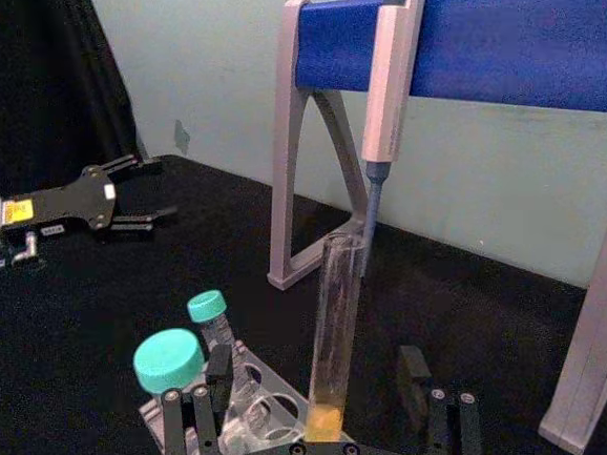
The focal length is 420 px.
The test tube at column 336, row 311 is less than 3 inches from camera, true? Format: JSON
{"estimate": false}
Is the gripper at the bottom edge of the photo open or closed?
It is open.
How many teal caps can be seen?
There are two teal caps.
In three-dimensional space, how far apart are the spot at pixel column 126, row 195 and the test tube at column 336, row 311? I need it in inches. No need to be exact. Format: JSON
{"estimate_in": 26}
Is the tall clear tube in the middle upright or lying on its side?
The tall clear tube is standing upright.
